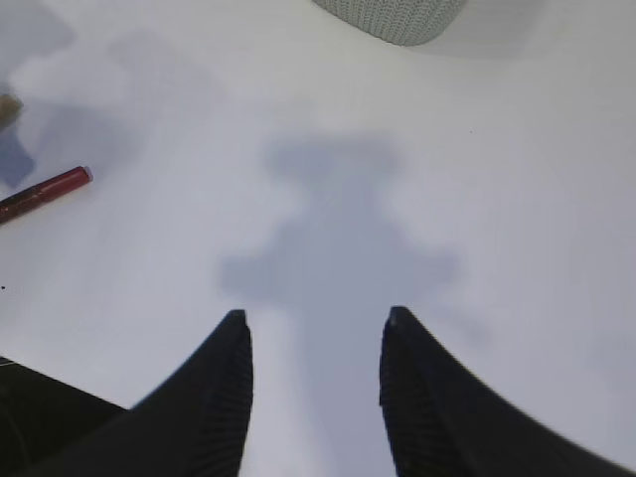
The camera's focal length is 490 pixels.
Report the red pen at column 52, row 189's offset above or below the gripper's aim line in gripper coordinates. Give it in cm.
Down 4.8 centimetres

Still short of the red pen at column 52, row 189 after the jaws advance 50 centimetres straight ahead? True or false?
False

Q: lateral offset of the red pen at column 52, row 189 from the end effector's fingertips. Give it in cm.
Left 17.8 centimetres

